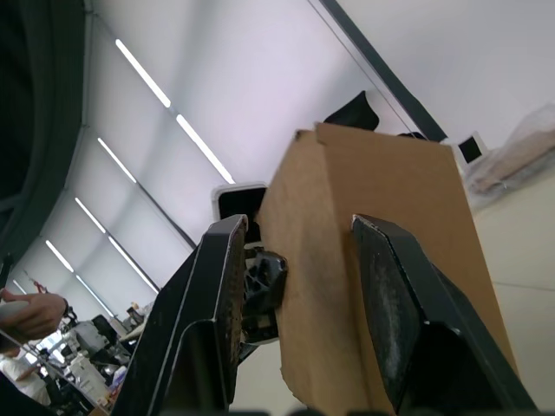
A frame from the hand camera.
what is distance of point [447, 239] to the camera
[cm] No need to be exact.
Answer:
approximately 12cm
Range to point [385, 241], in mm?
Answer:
approximately 74mm
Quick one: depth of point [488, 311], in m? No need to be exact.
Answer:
approximately 0.11m
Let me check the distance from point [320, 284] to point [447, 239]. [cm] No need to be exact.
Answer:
approximately 5cm
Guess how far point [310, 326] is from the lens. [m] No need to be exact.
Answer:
approximately 0.12m
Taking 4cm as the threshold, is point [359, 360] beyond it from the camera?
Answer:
yes
